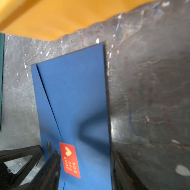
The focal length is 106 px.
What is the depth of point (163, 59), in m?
0.07
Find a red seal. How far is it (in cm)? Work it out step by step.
Position in the image: (70, 160)
Opposite edges: (66, 144), (72, 175)
Size in the image = sqrt((72 - 66)^2 + (175 - 144)^2) = 32 px
Physical size: about 3.8 cm
Depth = focal length * physical size / size in the image = 106 * 3.8 / 32 = 12.6 cm
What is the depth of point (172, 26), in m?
0.06
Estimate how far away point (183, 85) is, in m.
0.06
